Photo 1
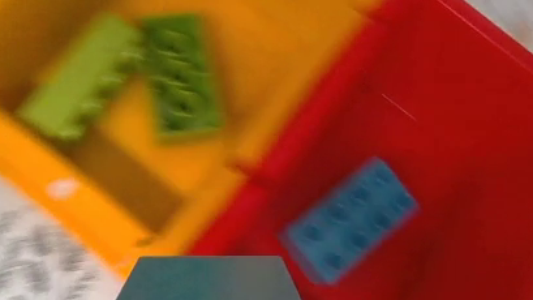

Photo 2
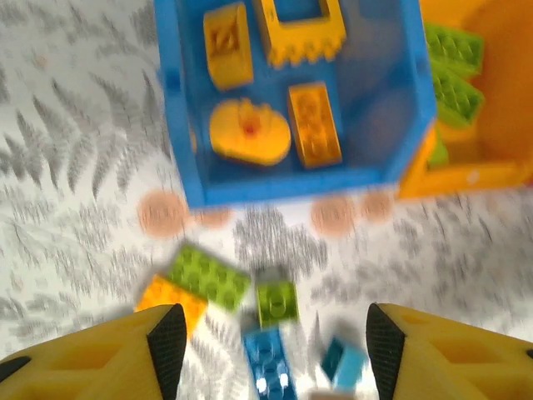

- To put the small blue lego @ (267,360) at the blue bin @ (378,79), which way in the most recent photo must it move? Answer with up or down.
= up
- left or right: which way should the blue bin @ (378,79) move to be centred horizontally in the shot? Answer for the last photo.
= left
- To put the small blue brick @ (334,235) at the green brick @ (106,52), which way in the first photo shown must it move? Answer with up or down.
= up
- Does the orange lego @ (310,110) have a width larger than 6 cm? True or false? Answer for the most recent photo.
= false
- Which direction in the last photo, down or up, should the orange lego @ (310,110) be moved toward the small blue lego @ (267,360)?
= down
